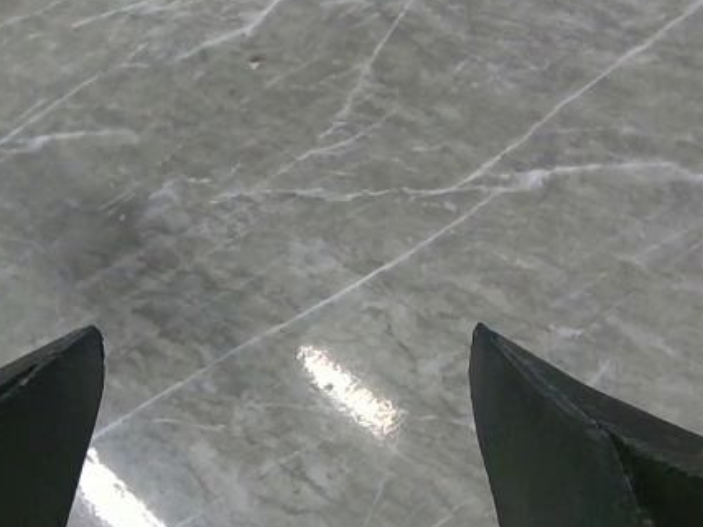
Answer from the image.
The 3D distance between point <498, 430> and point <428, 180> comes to three hundred eleven millimetres.
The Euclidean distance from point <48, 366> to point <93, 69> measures four hundred eighty-seven millimetres.
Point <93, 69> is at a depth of five hundred thirty-six millimetres.
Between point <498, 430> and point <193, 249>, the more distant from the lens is point <193, 249>.
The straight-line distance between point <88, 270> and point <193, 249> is seventy-nine millimetres.
